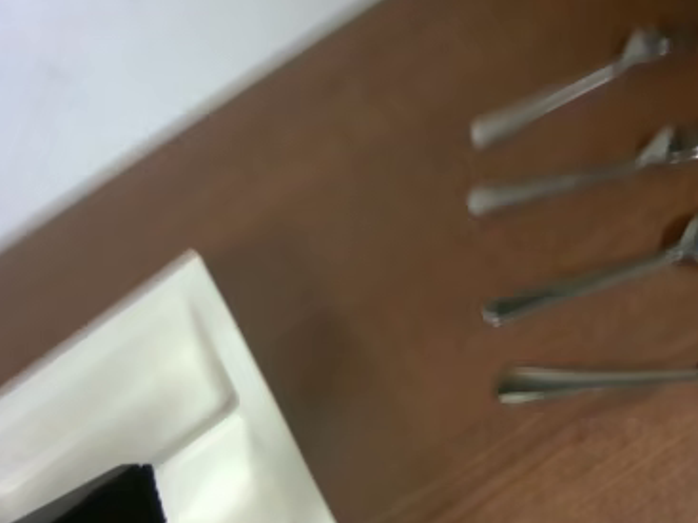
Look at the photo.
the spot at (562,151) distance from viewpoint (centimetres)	39.8
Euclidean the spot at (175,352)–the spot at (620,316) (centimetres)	29.0
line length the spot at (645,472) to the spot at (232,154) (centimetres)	37.8
